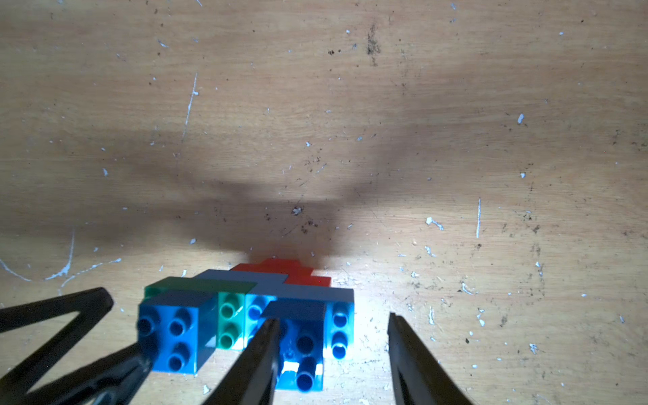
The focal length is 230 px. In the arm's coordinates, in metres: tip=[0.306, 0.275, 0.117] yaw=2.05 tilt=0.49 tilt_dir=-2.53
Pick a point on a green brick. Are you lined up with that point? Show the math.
Green brick: at (172, 283)
Where the gripper would land: (330, 310)
Offset right in the image ≈ -0.092 m
Offset up in the image ≈ 0.006 m
Image right, in the arm's axes = (cos(yaw), sin(yaw)) = (cos(2.05), sin(2.05)) = (-0.461, 0.887)
Image up, in the arm's axes = (-sin(yaw), cos(yaw)) = (-0.887, -0.461)
Move = offset right × image right + offset up × image up = -0.092 × (-0.461, 0.887) + 0.006 × (-0.887, -0.461) = (0.037, -0.084) m
New position = tip + move = (0.306, 0.275) + (0.037, -0.084) = (0.343, 0.191) m
Distance to move = √(0.037² + (-0.084)²) = 0.092 m
Lined up (within 0.02 m)? 0.092 ≥ 0.02, so no
